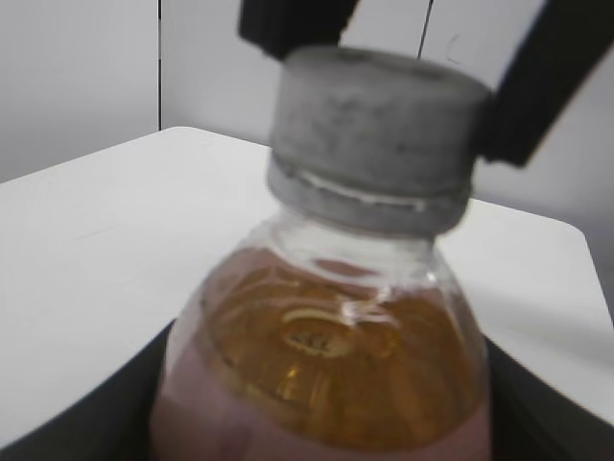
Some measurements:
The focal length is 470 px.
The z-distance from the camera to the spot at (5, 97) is 524 mm.
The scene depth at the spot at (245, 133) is 684 mm.
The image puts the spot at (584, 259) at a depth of 472 mm.
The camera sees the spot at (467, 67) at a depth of 554 mm.
